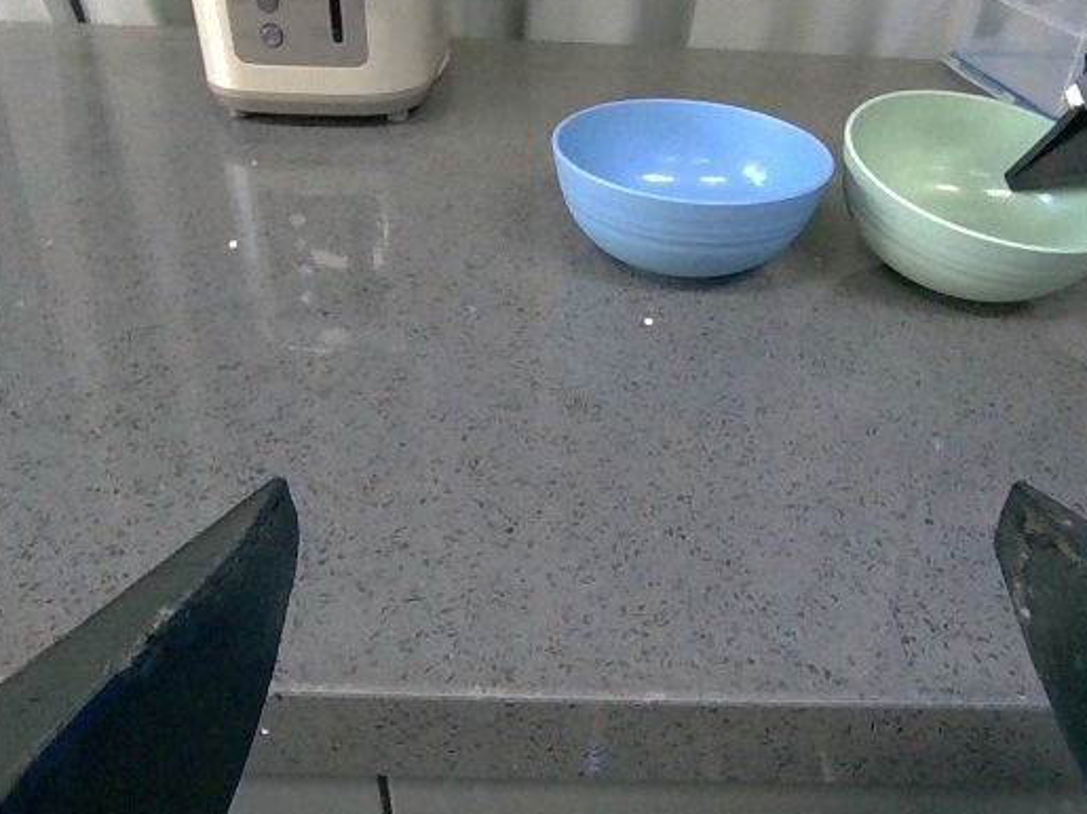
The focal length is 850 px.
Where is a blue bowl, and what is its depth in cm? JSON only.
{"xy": [714, 211], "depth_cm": 35.5}
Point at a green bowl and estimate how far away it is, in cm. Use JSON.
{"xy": [929, 154], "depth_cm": 47.0}
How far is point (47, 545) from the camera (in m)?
0.26
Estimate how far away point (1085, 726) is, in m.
0.09
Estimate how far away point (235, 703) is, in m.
0.09
